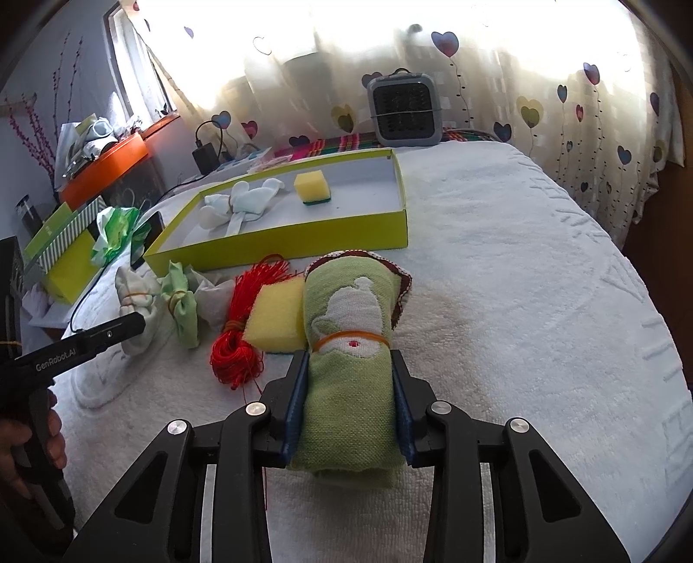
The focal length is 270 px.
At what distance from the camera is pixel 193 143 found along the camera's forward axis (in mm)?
535

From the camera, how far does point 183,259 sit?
0.750ft

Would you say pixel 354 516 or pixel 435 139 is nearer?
pixel 354 516

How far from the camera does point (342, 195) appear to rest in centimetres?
27.7

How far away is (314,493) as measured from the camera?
9.9cm

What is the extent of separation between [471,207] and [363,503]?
0.248 meters

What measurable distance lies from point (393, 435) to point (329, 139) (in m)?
0.599

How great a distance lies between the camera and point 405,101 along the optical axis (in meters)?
0.343

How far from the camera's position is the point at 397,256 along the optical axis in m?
0.198

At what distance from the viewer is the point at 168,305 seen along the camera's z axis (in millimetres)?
175

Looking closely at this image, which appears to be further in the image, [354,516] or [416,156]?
[416,156]

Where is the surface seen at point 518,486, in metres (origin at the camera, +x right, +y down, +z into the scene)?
(0.043, 0.049, 0.042)

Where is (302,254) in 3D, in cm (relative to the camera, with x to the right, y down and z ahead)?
(-3.4, -2.9, 21.5)

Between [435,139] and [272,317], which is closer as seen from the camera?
[272,317]

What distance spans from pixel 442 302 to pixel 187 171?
739 millimetres

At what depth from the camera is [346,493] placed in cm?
9.7

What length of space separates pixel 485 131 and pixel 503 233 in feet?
1.385

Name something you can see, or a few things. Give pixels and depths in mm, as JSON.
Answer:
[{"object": "shallow lime-green box", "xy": [277, 245], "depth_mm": 209}, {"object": "sponge", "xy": [312, 186], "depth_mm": 256}, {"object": "white terry towel", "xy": [498, 277], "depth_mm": 163}, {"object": "rolled green towel", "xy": [351, 355], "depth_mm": 99}]
